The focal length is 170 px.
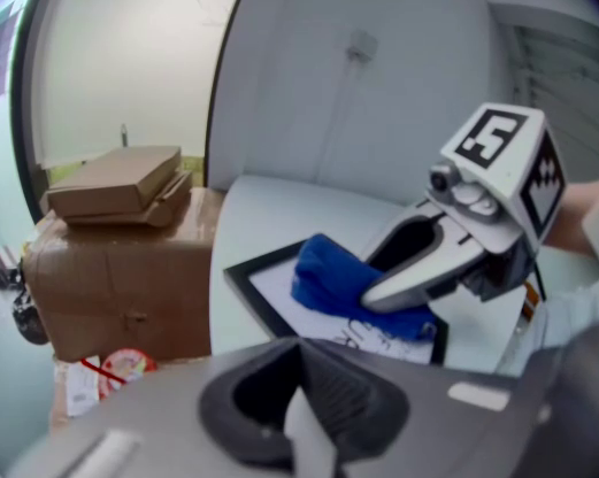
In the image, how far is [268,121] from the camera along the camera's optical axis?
43.0cm

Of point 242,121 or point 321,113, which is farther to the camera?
point 321,113

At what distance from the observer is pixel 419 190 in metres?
0.738

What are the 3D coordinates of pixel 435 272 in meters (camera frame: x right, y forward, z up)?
(0.093, 0.100, -0.022)

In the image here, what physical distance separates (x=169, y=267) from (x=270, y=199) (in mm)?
230

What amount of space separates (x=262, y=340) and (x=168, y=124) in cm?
84.1

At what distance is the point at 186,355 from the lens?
272mm

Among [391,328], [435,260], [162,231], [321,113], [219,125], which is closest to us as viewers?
[435,260]

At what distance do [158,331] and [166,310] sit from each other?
2.08 inches

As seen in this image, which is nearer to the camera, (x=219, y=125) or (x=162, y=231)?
(x=162, y=231)

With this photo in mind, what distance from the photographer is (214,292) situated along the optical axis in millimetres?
141

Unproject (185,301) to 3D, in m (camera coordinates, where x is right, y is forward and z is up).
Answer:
(-0.203, 0.263, -0.109)

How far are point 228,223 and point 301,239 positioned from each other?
0.358 feet

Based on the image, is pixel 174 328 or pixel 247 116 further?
pixel 247 116

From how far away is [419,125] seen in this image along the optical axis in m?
0.560

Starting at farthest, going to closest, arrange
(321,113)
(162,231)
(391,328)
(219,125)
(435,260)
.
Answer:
(321,113) > (219,125) > (162,231) > (391,328) > (435,260)

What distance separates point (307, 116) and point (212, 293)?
0.525 m

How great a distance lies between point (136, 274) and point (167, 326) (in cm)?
11.7

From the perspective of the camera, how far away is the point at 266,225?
25.8 cm

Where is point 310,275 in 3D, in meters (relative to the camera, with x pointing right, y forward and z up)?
(0.009, 0.130, -0.028)

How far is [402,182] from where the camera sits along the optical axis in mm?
684

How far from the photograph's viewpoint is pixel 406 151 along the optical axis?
605mm

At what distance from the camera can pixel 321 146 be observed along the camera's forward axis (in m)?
0.519
